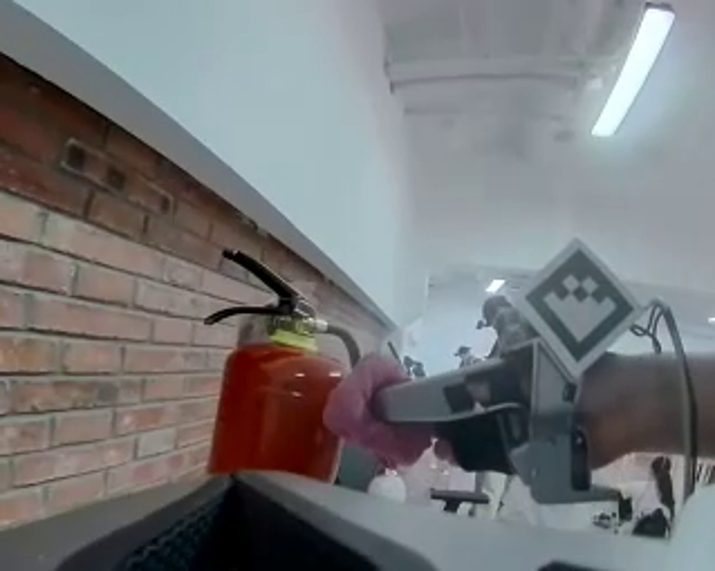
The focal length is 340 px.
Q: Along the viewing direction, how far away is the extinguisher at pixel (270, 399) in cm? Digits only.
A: 27.9
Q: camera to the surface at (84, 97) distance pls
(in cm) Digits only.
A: 30.5
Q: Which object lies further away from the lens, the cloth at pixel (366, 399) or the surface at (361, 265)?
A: surface at (361, 265)
